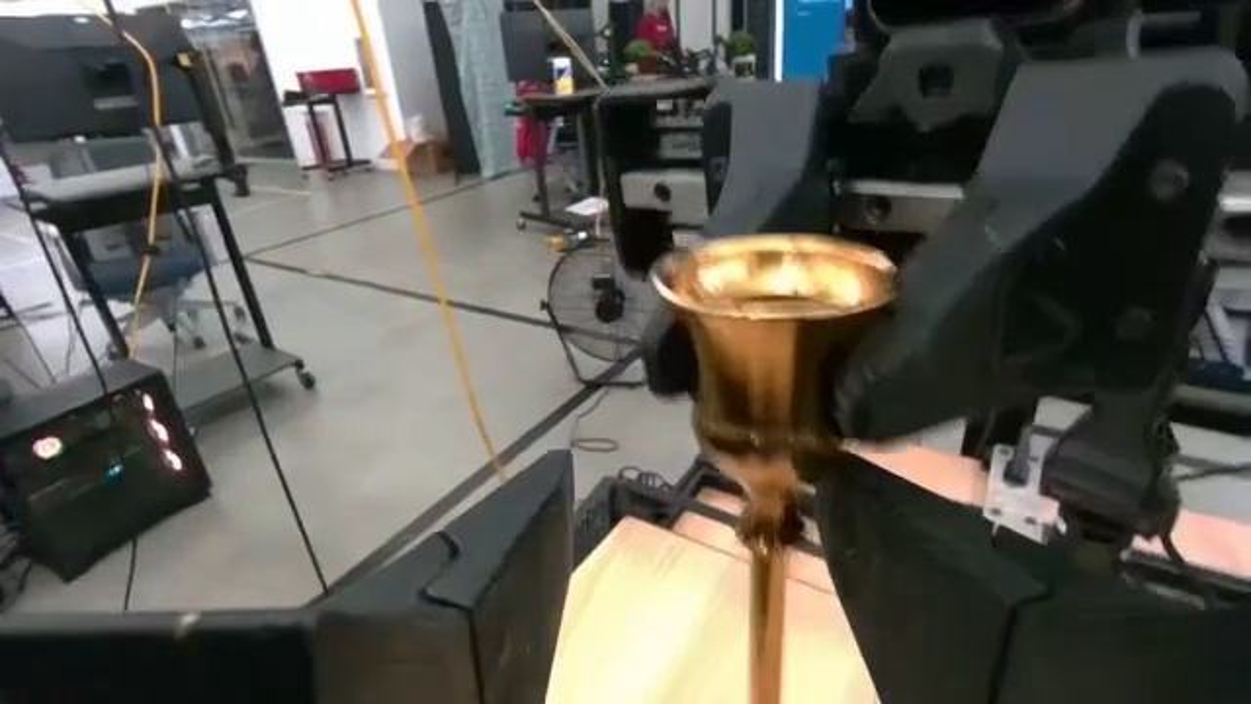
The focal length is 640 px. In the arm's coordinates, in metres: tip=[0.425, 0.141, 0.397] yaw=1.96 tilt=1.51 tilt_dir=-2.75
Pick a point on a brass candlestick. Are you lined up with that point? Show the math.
Brass candlestick: pixel (775, 339)
Where the gripper would land, going straight down: (688, 468)
Offset right in the image ≈ 0.011 m
Offset up in the image ≈ -0.016 m (measured parallel to the ground, though from here the point appears above the landing spot)
Image right, in the arm's axes = (cos(yaw), sin(yaw)) = (cos(1.96), sin(1.96)) = (-0.379, 0.925)
Image up, in the arm's axes = (-sin(yaw), cos(yaw)) = (-0.925, -0.379)
Move = offset right · image right + offset up · image up = 0.011 · (-0.379, 0.925) + (-0.016) · (-0.925, -0.379) = (0.011, 0.016) m
Goal = tip + move = (0.425, 0.141) + (0.011, 0.016) = (0.436, 0.157) m
Length of the move = √(0.011² + 0.016²) = 0.019 m
Lined up (within 0.02 m)? 0.019 < 0.02, so yes
